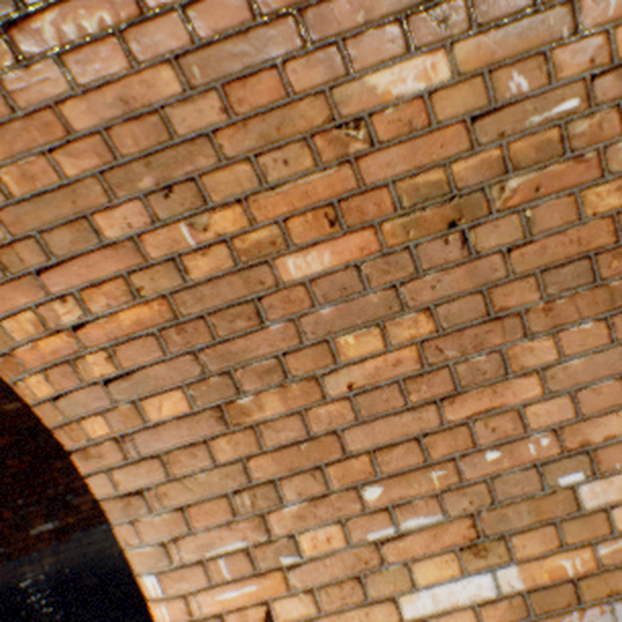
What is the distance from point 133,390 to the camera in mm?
2056

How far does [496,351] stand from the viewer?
6.06 feet

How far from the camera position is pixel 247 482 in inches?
81.1

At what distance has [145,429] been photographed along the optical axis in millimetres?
2088

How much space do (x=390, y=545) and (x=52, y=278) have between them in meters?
1.26

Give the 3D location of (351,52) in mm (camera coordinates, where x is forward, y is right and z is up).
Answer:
(1583, 108, 616)

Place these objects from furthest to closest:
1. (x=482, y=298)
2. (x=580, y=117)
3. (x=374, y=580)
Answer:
(x=374, y=580), (x=482, y=298), (x=580, y=117)

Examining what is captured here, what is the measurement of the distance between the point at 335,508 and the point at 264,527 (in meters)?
0.24

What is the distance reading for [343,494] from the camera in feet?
6.57

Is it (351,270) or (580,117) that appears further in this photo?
(351,270)

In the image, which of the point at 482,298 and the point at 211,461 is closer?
the point at 482,298

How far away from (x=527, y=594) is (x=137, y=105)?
175cm

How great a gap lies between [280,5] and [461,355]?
3.37ft

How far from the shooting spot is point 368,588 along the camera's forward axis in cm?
201

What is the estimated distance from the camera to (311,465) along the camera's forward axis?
2014 millimetres

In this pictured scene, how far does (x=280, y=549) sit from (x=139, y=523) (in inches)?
18.3

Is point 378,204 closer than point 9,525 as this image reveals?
Yes

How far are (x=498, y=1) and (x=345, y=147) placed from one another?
0.50m

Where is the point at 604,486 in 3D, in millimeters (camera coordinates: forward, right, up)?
(1829, 880, -525)

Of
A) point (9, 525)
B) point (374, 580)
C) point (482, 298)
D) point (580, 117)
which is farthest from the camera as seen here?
point (9, 525)

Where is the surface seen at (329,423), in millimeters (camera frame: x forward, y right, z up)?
(1981, 67, -344)

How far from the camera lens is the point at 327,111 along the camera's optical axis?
1.66 meters

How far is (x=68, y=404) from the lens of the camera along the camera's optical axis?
2.12 m
